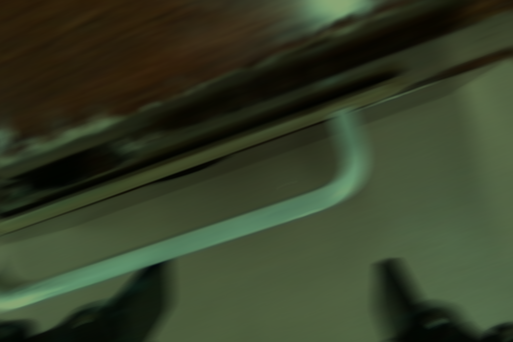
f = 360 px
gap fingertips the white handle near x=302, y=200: 63 mm.
